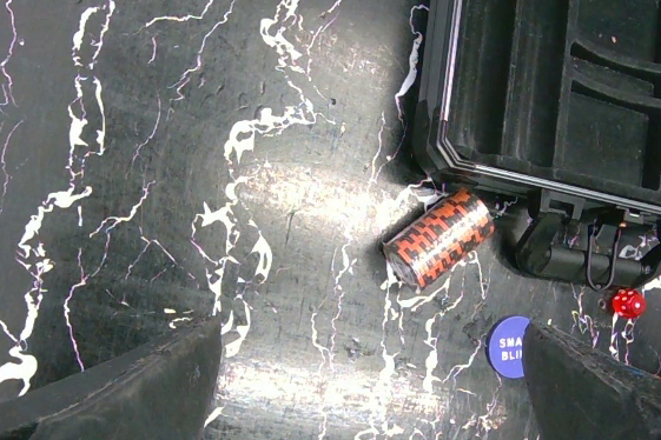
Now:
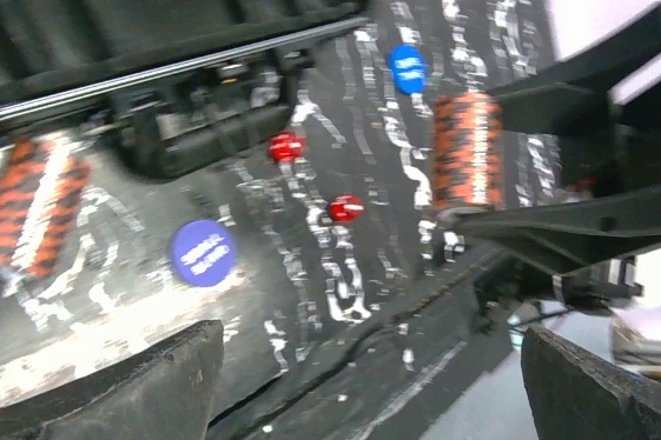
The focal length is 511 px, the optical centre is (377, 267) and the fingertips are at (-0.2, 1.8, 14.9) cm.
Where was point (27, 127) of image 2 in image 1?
[472, 186]
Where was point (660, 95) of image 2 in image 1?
out of view
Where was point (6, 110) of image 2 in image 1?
[480, 166]
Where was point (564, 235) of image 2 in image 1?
out of view
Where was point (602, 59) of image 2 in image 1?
out of view
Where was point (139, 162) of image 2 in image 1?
[517, 250]
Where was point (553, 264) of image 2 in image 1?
out of view
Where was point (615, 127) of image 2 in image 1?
out of view
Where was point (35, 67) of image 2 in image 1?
[501, 151]
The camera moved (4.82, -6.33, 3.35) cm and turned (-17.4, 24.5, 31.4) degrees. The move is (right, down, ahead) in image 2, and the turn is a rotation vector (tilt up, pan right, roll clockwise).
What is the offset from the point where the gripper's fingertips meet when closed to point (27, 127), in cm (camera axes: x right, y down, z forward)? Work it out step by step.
Same point in image 1: (472, 186)
Lens distortion: small
Without the rotation = (472, 186) rotated by (17.4, -24.5, -31.4) degrees = (145, 33)
Parallax in x = 145 - 27 = 118 px
Pixels from centre = 145 - 377 = -232 px
Depth = (focal length · move right - pixels from centre · move ahead) / parallax = (511 · 4.82 - (-232) · 3.35) / 118 = (2463.02 - (-777.2)) / 118 = 3240.22 / 118 = 27.5 cm
Right of the camera ≈ -19.1 cm
Down from the camera ≈ -7.6 cm
Offset = (right, down, depth) - fingertips = (-19.1, -7.6, 27.5) - (-0.2, 1.8, 14.9) = (-18.9, -9.4, 12.6) cm
Between the fingers? no
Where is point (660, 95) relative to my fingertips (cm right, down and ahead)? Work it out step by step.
Same point in image 1: out of view, so can't triangulate
Depth ≈ 26.5 cm
Right of the camera ≈ 14.9 cm
Down from the camera ≈ -9.0 cm
Offset = (right, down, depth) - fingertips = (14.9, -9.0, 26.5) - (-0.2, 1.8, 14.9) = (15.1, -10.8, 11.6) cm
Between the fingers? no
